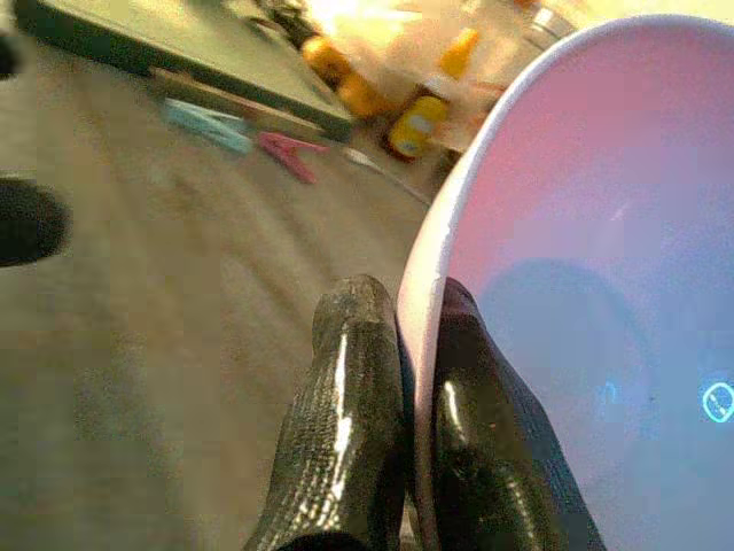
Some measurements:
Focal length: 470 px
From the camera, how far is the spot at pixel (700,466) in centimeters?
~14.0 cm
From the camera, how far is the spot at pixel (377,295) in centimeters?
~7.9 cm
From the camera, how far is the spot at pixel (430,381) in centimeters?
~6.4 cm
From the camera, how far is the spot at pixel (385,359) in centimeters?
~6.6 cm
From the camera, how far is the spot at pixel (216,486) in centimeters?
~14.0 cm
